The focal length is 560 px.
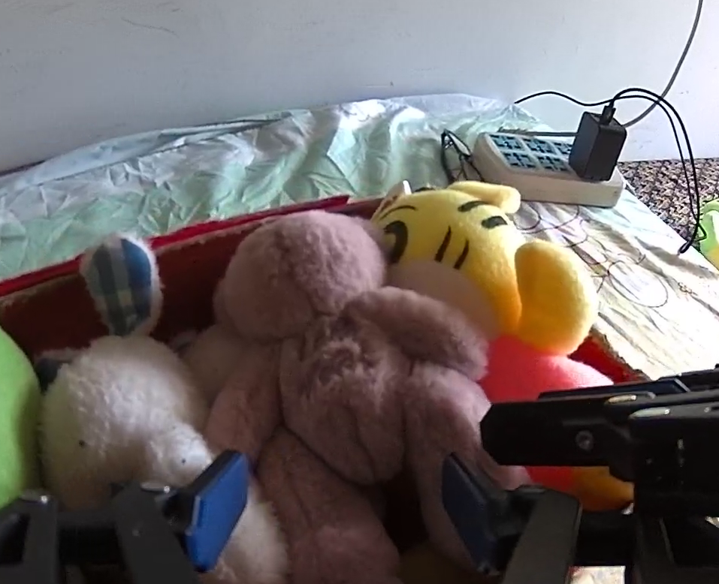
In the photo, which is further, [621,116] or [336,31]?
[621,116]

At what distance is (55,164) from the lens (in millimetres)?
489

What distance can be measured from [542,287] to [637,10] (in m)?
0.835

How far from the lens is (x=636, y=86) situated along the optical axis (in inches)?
34.96

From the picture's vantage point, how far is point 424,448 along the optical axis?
174mm

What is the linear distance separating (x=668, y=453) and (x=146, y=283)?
190 millimetres

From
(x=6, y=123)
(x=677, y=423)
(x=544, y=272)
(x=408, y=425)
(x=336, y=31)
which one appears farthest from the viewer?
(x=336, y=31)

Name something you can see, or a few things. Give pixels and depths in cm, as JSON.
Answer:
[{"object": "pink bear", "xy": [337, 368], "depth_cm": 18.1}]

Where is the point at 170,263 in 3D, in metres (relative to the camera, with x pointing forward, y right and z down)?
(0.230, -0.081, -0.013)

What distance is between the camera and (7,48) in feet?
1.409

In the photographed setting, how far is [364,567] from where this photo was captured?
14.9 centimetres

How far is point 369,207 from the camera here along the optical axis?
0.896 feet

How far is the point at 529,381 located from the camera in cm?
19.7

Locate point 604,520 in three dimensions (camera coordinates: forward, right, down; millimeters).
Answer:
(90, 45, 42)

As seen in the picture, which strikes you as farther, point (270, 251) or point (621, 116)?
point (621, 116)

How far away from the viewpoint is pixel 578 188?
55.7cm

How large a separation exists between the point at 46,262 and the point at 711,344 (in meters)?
0.572

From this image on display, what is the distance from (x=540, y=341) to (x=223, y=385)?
119 mm
